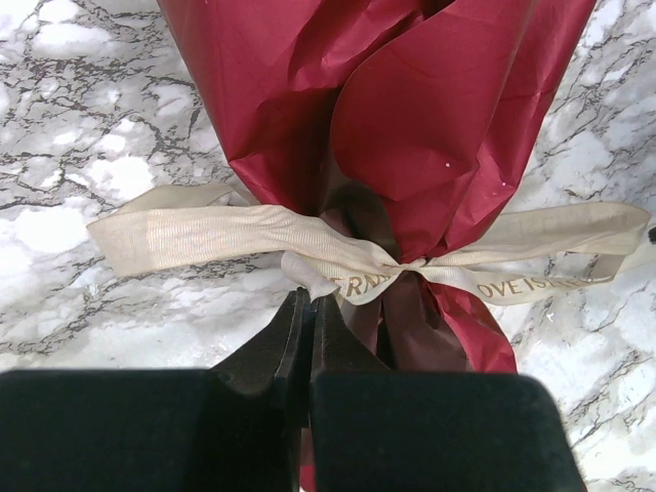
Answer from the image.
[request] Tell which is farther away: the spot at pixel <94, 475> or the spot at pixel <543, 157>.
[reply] The spot at pixel <543, 157>
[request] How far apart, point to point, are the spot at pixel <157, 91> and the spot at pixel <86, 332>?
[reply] 129 millimeters
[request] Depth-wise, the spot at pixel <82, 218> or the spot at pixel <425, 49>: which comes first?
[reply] The spot at pixel <425, 49>
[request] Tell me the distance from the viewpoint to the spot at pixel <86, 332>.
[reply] 207 millimeters
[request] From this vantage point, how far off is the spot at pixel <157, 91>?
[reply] 200 millimeters
